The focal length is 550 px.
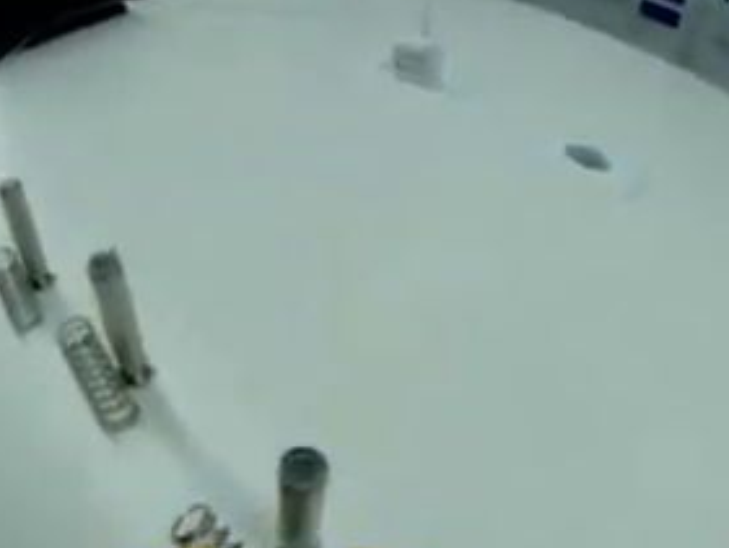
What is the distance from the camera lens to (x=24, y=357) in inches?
7.67

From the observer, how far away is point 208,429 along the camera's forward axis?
0.18m

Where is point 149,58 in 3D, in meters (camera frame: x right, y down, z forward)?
(-0.208, -0.219, 0.485)

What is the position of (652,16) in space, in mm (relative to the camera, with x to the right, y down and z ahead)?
(1107, -953, 1677)

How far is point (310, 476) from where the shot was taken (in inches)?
4.49

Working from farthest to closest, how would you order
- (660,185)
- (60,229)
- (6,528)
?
(660,185) > (60,229) > (6,528)

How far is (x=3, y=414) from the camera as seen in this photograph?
172 millimetres

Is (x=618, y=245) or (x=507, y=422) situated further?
(x=618, y=245)

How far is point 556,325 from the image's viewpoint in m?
0.25

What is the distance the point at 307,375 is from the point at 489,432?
0.07m

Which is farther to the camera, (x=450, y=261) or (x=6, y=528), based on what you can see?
(x=450, y=261)

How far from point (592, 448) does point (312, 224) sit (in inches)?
6.91

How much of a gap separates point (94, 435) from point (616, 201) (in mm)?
343

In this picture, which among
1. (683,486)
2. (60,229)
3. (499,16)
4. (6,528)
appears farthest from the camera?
(499,16)

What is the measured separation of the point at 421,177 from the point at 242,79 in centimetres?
20.9

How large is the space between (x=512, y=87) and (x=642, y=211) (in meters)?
0.21

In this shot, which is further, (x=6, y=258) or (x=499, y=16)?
(x=499, y=16)

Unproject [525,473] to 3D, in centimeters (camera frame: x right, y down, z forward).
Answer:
(6.1, 7.1, 18.4)

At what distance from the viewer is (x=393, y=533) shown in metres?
0.16

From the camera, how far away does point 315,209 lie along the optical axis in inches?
11.69

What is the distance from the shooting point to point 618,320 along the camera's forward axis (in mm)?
255

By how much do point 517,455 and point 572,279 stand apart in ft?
0.39

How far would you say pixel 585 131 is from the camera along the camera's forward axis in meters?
0.44
